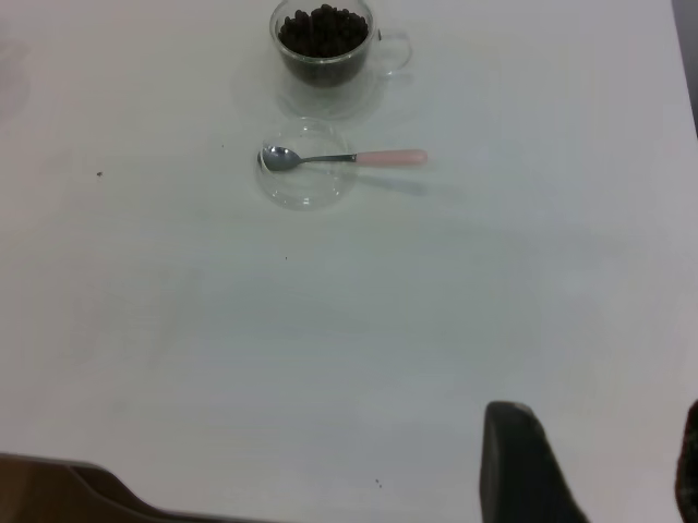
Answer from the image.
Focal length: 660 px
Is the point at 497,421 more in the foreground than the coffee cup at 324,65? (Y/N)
Y.
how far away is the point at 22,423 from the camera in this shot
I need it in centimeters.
47.4 centimeters.
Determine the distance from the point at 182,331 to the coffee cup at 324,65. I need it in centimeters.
23.9 centimeters.
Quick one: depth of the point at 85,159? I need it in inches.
23.0 inches.
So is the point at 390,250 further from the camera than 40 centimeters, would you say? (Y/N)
Y.
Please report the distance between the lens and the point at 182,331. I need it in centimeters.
50.4 centimeters.
